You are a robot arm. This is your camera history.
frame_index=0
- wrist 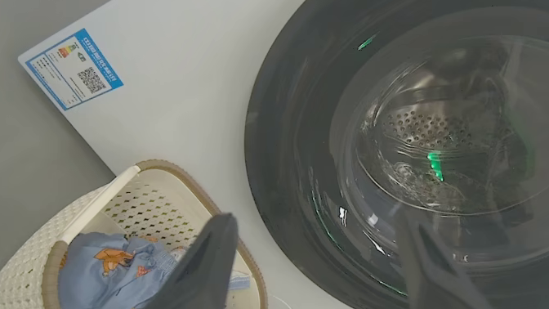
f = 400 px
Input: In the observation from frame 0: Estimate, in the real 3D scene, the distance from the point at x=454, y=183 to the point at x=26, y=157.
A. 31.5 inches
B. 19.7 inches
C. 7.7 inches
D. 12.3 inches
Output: B
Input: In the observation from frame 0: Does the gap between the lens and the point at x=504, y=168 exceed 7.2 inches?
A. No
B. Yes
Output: B
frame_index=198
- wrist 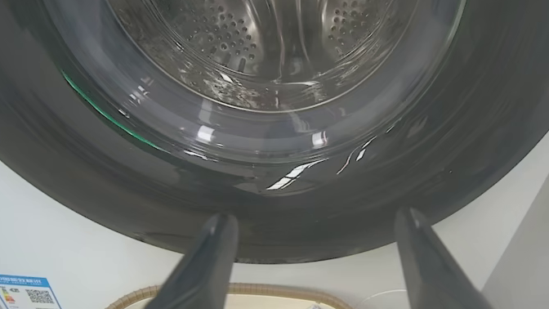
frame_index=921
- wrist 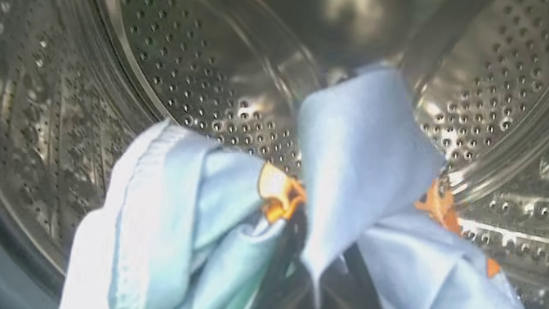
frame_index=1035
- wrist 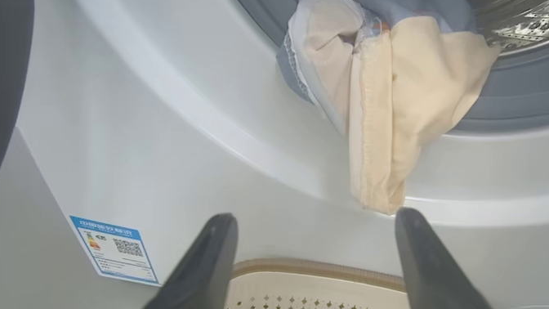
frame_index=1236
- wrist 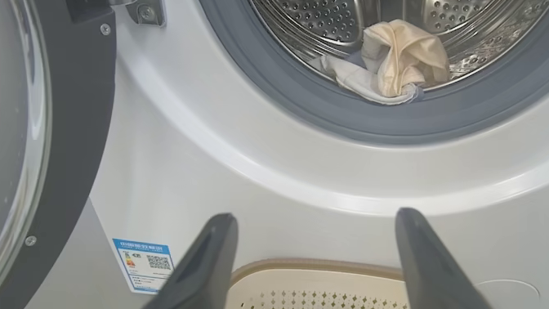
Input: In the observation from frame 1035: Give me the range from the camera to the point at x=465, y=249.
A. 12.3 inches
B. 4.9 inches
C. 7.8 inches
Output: A
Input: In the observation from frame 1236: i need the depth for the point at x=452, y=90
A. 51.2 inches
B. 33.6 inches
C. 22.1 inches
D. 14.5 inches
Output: D
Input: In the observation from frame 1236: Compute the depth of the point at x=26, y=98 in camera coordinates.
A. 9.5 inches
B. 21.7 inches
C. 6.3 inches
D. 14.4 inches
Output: A
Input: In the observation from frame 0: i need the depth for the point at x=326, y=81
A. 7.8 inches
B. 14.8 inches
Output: B
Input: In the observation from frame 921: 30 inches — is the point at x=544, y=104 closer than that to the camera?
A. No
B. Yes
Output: B
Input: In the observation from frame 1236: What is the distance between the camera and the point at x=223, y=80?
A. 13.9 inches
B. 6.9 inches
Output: A
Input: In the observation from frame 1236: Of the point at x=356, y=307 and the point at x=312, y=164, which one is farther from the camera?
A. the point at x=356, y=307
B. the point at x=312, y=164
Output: A
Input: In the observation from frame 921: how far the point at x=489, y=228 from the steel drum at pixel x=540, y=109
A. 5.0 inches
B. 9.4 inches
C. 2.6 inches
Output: A
